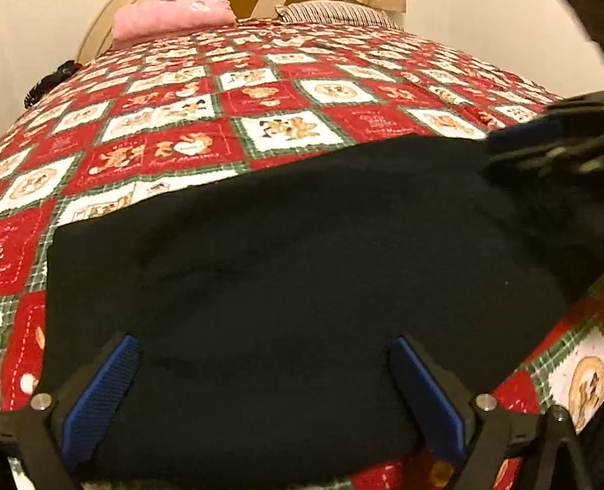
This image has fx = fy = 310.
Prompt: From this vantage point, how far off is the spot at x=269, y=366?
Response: 10.3 centimetres

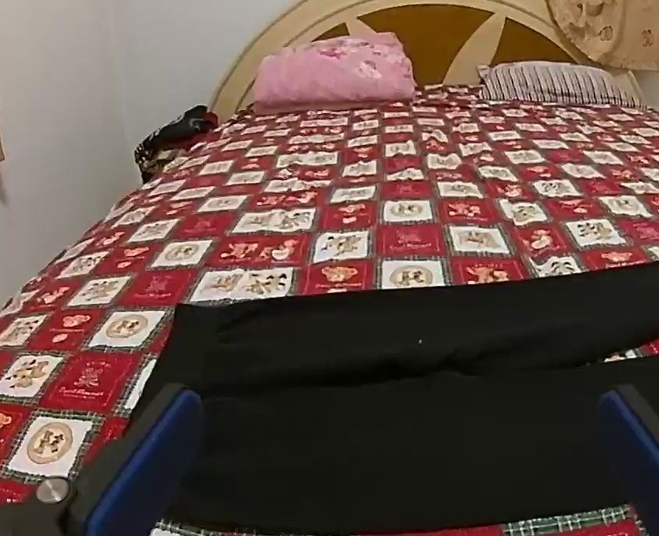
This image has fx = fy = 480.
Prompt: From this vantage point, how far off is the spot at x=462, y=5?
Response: 169.1 centimetres

